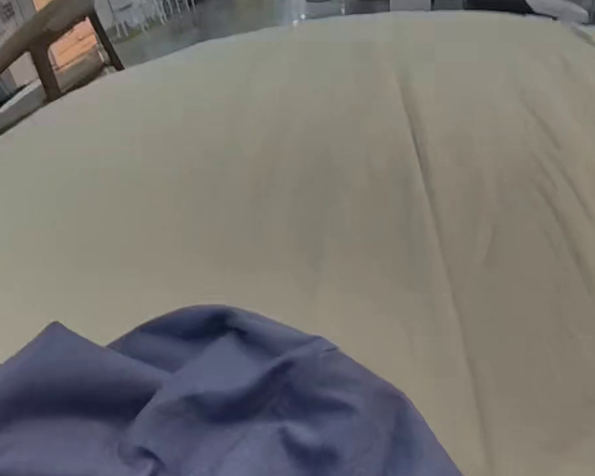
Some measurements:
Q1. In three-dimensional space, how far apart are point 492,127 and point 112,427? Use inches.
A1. 9.9 inches

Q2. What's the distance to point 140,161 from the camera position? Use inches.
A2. 10.3 inches

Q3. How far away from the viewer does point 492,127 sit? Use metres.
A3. 0.203 metres

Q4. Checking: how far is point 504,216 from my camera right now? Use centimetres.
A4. 14.7 centimetres

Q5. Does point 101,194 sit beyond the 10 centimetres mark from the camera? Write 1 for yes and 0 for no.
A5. 1

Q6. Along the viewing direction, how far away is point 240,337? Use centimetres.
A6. 13.6 centimetres

